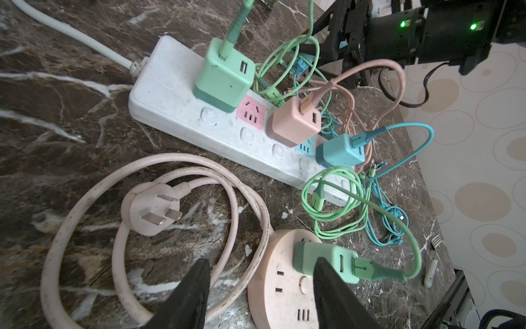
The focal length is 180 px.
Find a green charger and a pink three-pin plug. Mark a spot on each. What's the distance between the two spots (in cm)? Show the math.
Green charger: at (222, 79), depth ≈ 14.7 cm
Pink three-pin plug: at (150, 209), depth ≈ 13.3 cm
Difference across the image ≈ 10.6 cm
Depth difference = 14.7 - 13.3 = 1.4 cm
Total distance = √(difference across the image² + depth difference²) = √(10.6² + 1.4²) = 10.7 cm
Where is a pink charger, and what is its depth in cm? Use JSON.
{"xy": [293, 122], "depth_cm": 18.0}
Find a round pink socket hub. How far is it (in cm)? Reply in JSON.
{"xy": [284, 299], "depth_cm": 16.6}
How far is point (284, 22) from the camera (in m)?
0.359
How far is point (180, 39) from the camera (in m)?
0.213
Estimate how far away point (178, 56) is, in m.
0.171
